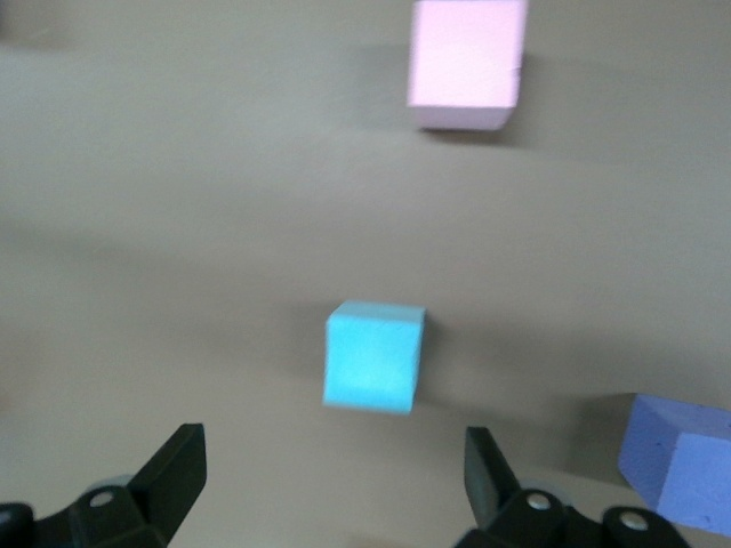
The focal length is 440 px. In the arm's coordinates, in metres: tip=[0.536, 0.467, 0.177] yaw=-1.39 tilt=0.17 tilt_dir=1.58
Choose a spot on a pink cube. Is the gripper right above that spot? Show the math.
Pink cube: at (466, 63)
Going straight down, the gripper lands at: (383, 349)
Gap right in the image ≈ 0.052 m
Gap up in the image ≈ 0.173 m
Image right, in the arm's axes = (cos(yaw), sin(yaw)) = (cos(-1.39), sin(-1.39)) = (0.180, -0.984)
Image up, in the arm's axes = (-sin(yaw), cos(yaw)) = (0.984, 0.180)
Move = gap right × image right + gap up × image up = 0.052 × (0.180, -0.984) + 0.173 × (0.984, 0.180) = (0.180, -0.020) m
New position = tip + move = (0.536, 0.467) + (0.180, -0.020) = (0.716, 0.447) m
Distance to move = √(0.180² + (-0.020)²) = 0.181 m
Lined up (within 0.02 m)? 0.181 ≥ 0.02, so no
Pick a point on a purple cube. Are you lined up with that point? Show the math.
Purple cube: at (683, 461)
Going straight down, the gripper lands at: (383, 349)
Gap right in the image ≈ 0.182 m
Gap up in the image ≈ -0.064 m
Image right, in the arm's axes = (cos(yaw), sin(yaw)) = (cos(-1.39), sin(-1.39)) = (0.180, -0.984)
Image up, in the arm's axes = (-sin(yaw), cos(yaw)) = (0.984, 0.180)
Move = gap right × image right + gap up × image up = 0.182 × (0.180, -0.984) + (-0.064) × (0.984, 0.180) = (-0.030, -0.191) m
New position = tip + move = (0.536, 0.467) + (-0.030, -0.191) = (0.506, 0.276) m
Distance to move = √((-0.030)² + (-0.191)²) = 0.193 m
Lined up (within 0.02 m)? 0.193 ≥ 0.02, so no
